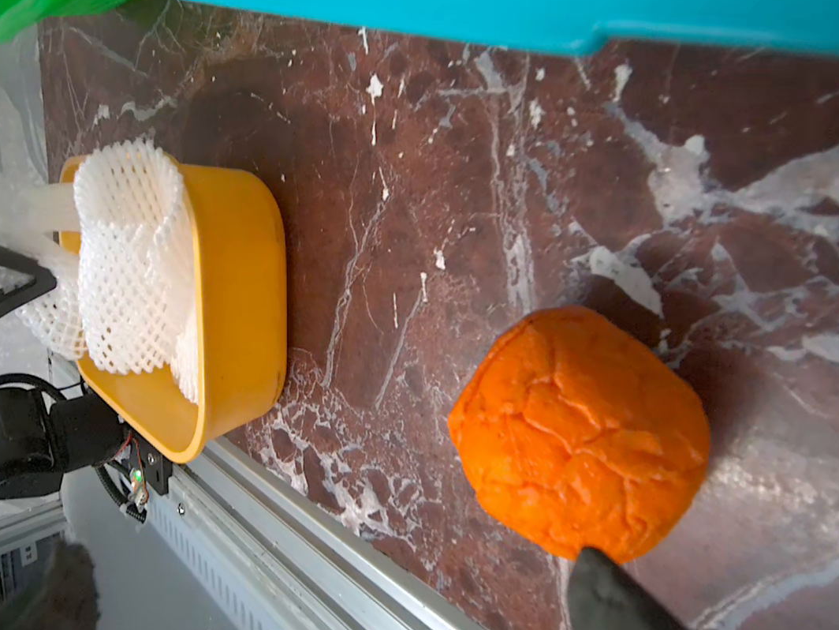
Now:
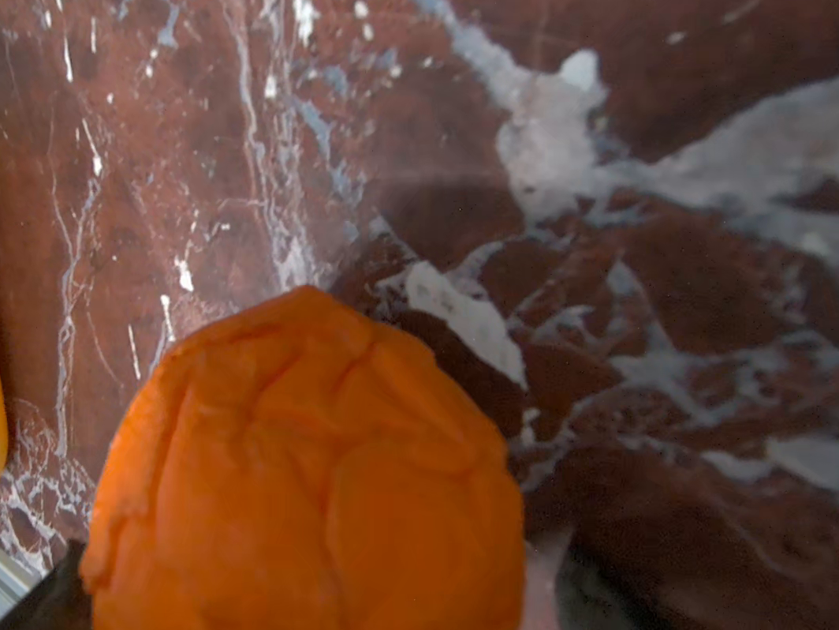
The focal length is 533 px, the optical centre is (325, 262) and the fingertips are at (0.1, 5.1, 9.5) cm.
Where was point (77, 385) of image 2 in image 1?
[347, 335]
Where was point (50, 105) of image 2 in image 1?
[357, 158]
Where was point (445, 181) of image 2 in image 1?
[616, 202]
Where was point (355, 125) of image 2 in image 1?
[563, 171]
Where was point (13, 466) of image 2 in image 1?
[283, 398]
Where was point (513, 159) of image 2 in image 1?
[657, 190]
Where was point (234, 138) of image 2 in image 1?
[484, 178]
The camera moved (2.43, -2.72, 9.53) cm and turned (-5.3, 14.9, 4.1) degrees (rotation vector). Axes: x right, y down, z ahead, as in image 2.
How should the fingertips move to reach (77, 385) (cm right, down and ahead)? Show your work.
In image 1: (347, 335)
Lens distortion: small
Without the rotation = (347, 335) rotated by (5.3, -14.9, -4.1) degrees = (210, 289)
Disparity in x = 210 − 77 = 133 px
Pixels from centre = 210 − 325 = -115 px
Depth = (focal length × move right − pixels from centre × move ahead) ÷ disparity = (533 × 2.43 − (-115) × 9.53) ÷ 133 = (1295.19 − (-1095.95)) ÷ 133 = 2391.14 ÷ 133 = 18.0 cm
Right of the camera ≈ -8.4 cm
Down from the camera ≈ 3.9 cm
Offset = (right, down, depth) − fingertips = (-8.4, 3.9, 18.0) − (0.1, 5.1, 9.5) = (-8.5, -1.2, 8.5) cm
Between the fingers? no
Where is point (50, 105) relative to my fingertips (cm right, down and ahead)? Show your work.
In image 1: (357, 158)
Lens distortion: small
Without the rotation = (357, 158) rotated by (5.3, -14.9, -4.1) degrees = (206, 106)
Disparity in x = 206 − 50 = 156 px
Pixels from centre = 206 − 325 = -119 px
Depth = (focal length × move right − pixels from centre × move ahead) ÷ disparity = (533 × 2.43 − (-119) × 9.53) ÷ 156 = (1295.19 − (-1134.07)) ÷ 156 = 2429.26 ÷ 156 = 15.6 cm
Right of the camera ≈ -8.0 cm
Down from the camera ≈ -4.3 cm
Offset = (right, down, depth) − fingertips = (-8.0, -4.3, 15.6) − (0.1, 5.1, 9.5) = (-8.1, -9.4, 6.1) cm
Between the fingers? no
